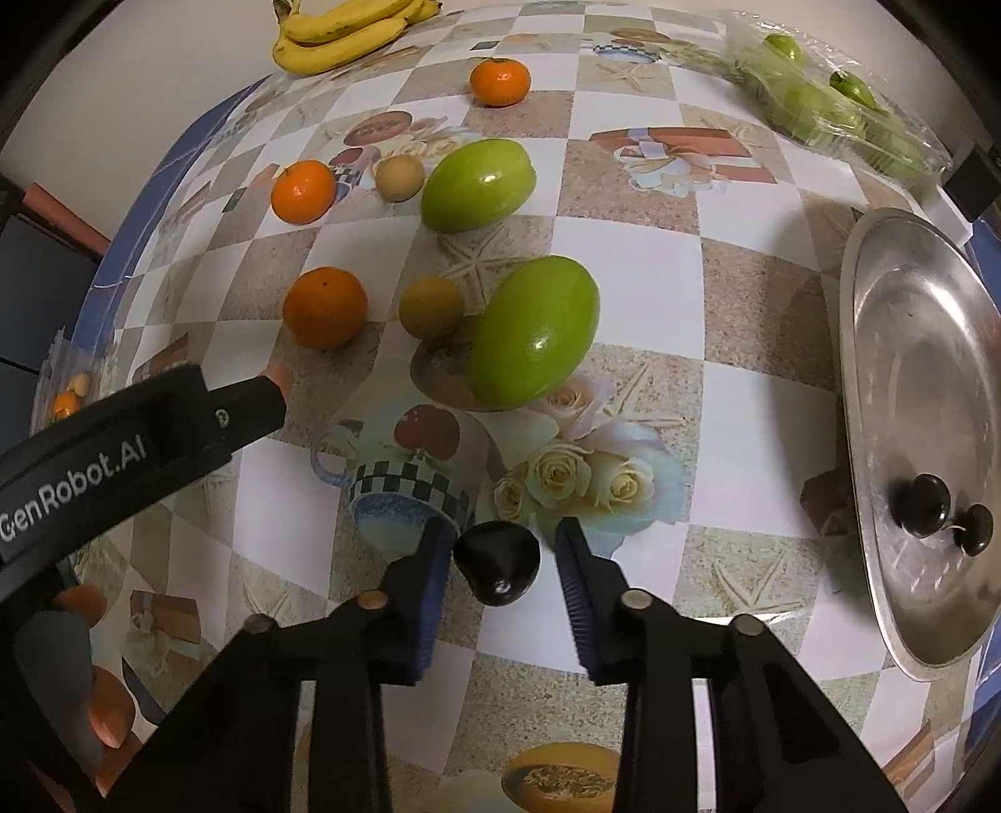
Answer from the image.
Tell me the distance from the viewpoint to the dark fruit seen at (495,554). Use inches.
The camera is 4.3in from the dark fruit seen at (495,554).
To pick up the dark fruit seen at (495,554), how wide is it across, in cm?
Probably around 2.5cm.
